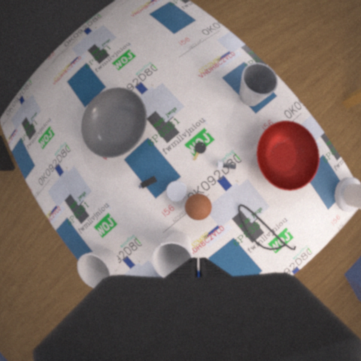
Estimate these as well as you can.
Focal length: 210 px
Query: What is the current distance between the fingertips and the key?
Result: 0.345 m.
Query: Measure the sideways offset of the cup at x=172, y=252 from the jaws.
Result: 0.057 m left.
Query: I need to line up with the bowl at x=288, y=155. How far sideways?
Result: 0.210 m right.
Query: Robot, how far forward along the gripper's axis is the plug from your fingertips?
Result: 0.320 m.
